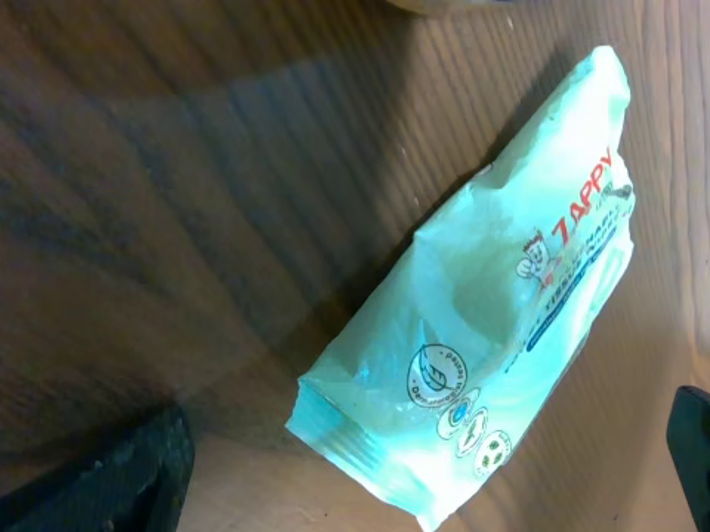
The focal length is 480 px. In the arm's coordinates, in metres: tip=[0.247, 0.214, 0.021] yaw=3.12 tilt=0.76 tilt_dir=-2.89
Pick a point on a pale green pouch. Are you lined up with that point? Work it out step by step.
Pale green pouch: at (426, 386)
Spot straight below the gripper: (370, 411)
Error right in the picture ≈ 0.013 m
Error up in the picture ≈ 0.003 m
Picture right, in the arm's axes = (cos(yaw), sin(yaw)) = (cos(3.12), sin(3.12)) = (-1.000, 0.022)
Picture up, in the arm's axes = (-sin(yaw), cos(yaw)) = (-0.022, -1.000)
Move = error right · picture right + error up · picture up = 0.013 · (-1.000, 0.022) + 0.003 · (-0.022, -1.000) = (-0.013, -0.003) m
New position = tip + move = (0.247, 0.214) + (-0.013, -0.003) = (0.234, 0.211) m
Distance to move = √((-0.013)² + (-0.003)²) = 0.013 m
Lined up (within 0.02 m)? 0.013 < 0.02, so yes
